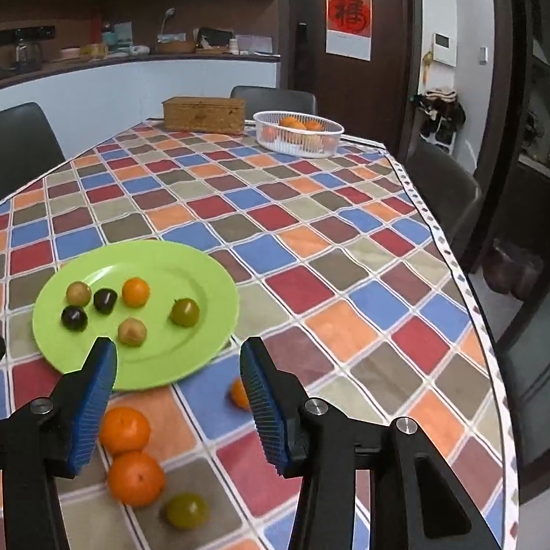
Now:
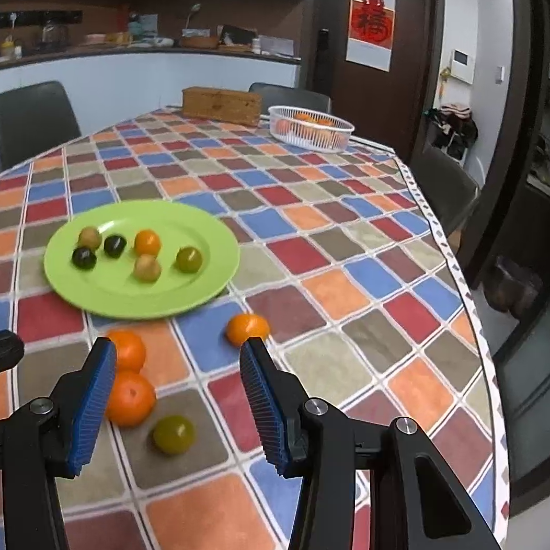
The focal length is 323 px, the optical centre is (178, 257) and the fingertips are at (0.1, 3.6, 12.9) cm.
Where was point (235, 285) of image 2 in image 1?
[236, 336]
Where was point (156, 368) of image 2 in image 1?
[161, 442]
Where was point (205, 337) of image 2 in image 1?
[210, 400]
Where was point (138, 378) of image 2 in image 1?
[144, 458]
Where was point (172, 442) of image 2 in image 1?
[185, 521]
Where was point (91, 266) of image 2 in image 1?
[82, 328]
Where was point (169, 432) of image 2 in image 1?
[182, 511]
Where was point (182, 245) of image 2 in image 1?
[176, 297]
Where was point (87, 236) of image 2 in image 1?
[75, 293]
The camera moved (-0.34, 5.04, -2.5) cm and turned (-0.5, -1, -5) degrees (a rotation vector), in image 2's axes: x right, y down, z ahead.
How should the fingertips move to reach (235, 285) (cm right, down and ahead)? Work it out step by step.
In image 1: (236, 336)
Lens distortion: small
Without the rotation = (236, 336) rotated by (0.5, 1, 5) degrees = (235, 338)
Disparity in y = 338 - 285 = 53 px
Pixels from centre = 338 - 257 = 81 px
Depth = (focal length · move down - pixels from centre · move ahead) / disparity = (323 · 5.04 - 81 · (-2.5)) / 53 = (1627.92 - (-202.5)) / 53 = 1830.42 / 53 = 34.5 cm
Right of the camera = (x - centre x) · depth / focal length = (235 - 178) · 34.5 / 323 = 6.1 cm
Down from the camera = (y - centre y) · depth / focal length = (285 - 257) · 34.5 / 323 = 3.0 cm
Offset = (right, down, depth) - fingertips = (6.1, 3.0, 34.5) - (0.1, 3.6, 12.9) = (6.0, -0.6, 21.6) cm
Is that point where the fingertips would close? no
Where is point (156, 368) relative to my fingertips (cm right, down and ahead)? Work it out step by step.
In image 1: (161, 442)
Lens distortion: too large to triangulate
Depth ≈ 25.5 cm
Right of the camera ≈ -1.9 cm
Down from the camera ≈ 9.2 cm
Offset = (right, down, depth) - fingertips = (-1.9, 9.2, 25.5) - (0.1, 3.6, 12.9) = (-2.0, 5.6, 12.6) cm
Is that point where the fingertips would close? no
